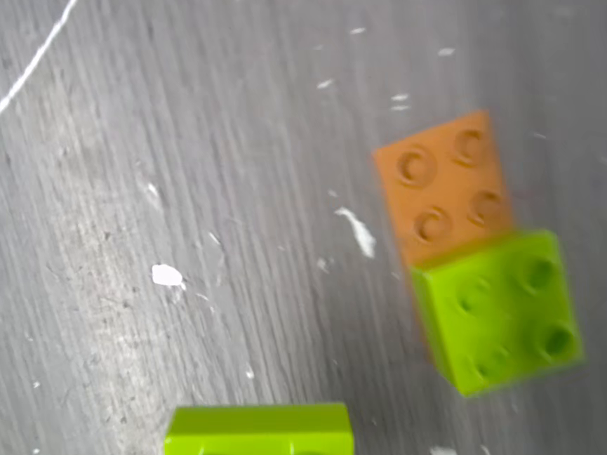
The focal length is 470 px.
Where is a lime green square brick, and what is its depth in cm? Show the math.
Position in the image: (492, 295)
Edge pixels: (479, 246), (518, 379)
Span in pixels = sqrt((518 - 479)^2 + (379 - 246)^2) = 139 px
Physical span: about 3.2 cm
Depth = focal length * physical span / span in pixels = 470 * 3.2 / 139 = 10.8 cm
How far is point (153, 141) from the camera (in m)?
0.14
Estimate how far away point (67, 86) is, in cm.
14.1
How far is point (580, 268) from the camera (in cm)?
14.0
